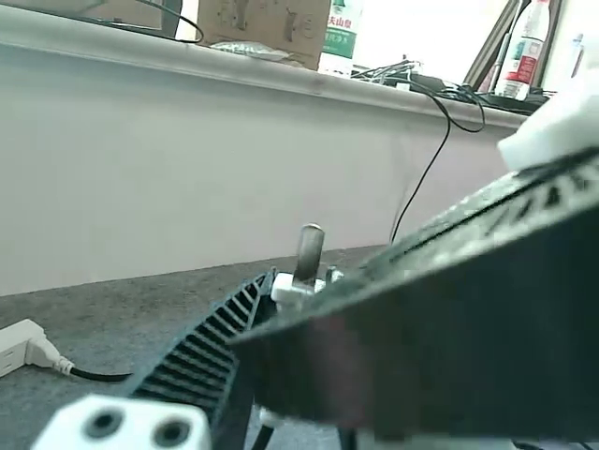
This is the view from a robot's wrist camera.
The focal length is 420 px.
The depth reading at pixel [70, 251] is 0.449 metres.
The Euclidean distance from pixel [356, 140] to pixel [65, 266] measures 0.404 metres.
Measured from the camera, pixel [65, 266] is 0.451 metres away.
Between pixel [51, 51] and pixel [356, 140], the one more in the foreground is pixel [51, 51].
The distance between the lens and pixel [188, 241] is 0.526 metres.
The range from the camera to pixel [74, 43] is 0.352 metres.
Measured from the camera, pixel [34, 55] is 0.371 metres away.
